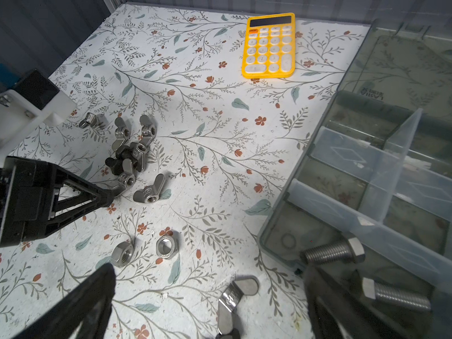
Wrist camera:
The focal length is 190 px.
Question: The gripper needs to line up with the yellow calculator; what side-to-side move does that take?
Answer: Right: 110 mm.

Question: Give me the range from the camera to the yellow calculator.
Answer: 336 mm.

